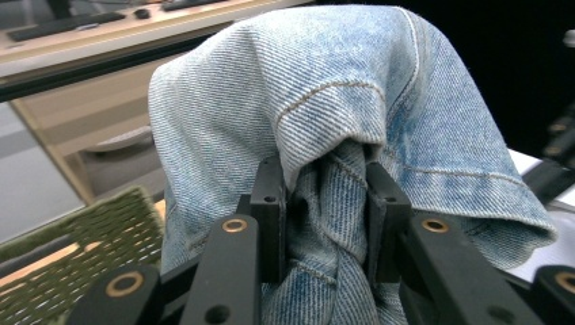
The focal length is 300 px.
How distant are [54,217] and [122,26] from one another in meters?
0.936

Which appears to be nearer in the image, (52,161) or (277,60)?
(277,60)

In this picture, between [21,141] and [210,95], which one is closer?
[210,95]

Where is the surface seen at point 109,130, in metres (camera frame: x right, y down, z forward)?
(-0.810, -0.146, 1.325)

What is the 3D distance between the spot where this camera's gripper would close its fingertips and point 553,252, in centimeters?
38.9

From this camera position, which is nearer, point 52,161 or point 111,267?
point 111,267

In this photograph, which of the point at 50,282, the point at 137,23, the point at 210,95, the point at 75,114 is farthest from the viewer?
the point at 75,114

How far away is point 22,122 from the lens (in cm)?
113.0

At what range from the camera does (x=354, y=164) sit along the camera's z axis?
82mm

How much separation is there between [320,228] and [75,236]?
0.346m

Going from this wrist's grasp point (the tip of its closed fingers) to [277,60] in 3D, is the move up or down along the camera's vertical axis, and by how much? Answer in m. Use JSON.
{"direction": "up", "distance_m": 0.036}

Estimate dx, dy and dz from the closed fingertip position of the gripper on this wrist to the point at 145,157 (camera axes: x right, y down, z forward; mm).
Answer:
(-826, -37, 1571)

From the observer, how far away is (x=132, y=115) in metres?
1.353

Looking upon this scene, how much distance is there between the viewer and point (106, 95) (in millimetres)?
1248

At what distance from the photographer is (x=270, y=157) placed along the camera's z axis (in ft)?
0.327

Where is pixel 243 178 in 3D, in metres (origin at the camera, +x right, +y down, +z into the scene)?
(-0.015, 0.005, 0.101)

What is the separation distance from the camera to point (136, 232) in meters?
0.357

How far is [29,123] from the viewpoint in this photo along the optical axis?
1.141 meters

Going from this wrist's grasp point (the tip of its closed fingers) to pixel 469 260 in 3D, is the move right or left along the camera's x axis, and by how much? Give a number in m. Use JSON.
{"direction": "right", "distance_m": 0.026}

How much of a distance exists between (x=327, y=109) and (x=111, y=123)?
1.488 m

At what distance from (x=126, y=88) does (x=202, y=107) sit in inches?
54.94

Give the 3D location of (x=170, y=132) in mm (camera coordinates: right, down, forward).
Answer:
(-43, -11, 109)

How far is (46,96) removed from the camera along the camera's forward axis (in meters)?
1.134

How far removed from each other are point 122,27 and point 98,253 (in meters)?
0.961

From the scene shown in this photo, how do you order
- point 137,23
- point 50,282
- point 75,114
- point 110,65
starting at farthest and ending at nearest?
point 75,114, point 137,23, point 110,65, point 50,282

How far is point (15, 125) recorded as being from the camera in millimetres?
1123

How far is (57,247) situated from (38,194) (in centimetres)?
126.3
